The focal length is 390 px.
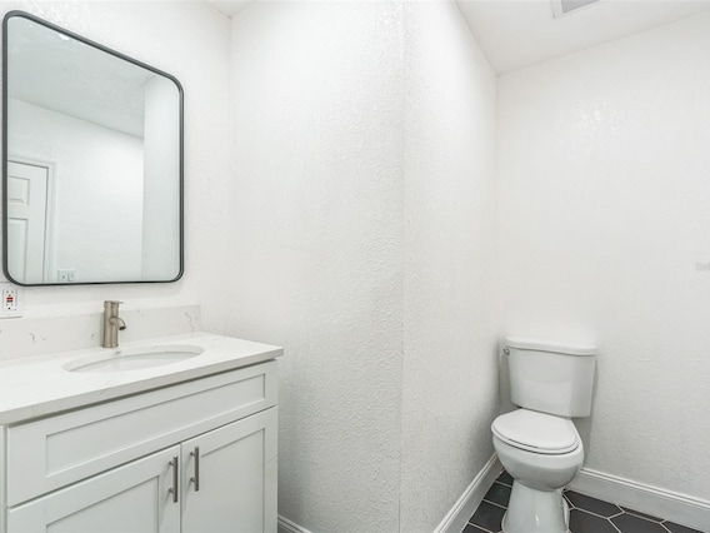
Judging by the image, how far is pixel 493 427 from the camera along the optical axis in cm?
188

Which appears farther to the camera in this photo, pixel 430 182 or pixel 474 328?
pixel 474 328

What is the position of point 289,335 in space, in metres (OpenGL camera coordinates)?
(-0.28, -0.29, -1.63)

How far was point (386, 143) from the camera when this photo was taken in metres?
1.37

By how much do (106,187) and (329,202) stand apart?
84cm

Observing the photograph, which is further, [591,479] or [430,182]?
[591,479]

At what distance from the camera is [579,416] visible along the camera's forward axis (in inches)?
80.7

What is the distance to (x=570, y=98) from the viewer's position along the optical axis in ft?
7.20

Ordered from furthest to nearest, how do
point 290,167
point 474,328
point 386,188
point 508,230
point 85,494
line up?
1. point 508,230
2. point 474,328
3. point 290,167
4. point 386,188
5. point 85,494

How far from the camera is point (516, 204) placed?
2357 millimetres

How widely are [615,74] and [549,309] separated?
4.20 feet

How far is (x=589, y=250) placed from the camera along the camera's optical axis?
214 cm

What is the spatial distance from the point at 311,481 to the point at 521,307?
1.53 metres

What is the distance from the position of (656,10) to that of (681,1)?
9cm

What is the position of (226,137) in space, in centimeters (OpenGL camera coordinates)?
(-63, 63, -189)

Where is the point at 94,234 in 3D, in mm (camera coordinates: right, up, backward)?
(-966, 117, -1403)

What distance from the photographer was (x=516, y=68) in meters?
2.34

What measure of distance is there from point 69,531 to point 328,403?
85 cm

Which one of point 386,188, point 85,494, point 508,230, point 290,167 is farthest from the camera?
point 508,230

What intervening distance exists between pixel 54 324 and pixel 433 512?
155cm

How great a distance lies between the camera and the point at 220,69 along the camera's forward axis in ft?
6.12

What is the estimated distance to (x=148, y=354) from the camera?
4.69 feet

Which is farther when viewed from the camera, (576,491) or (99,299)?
(576,491)
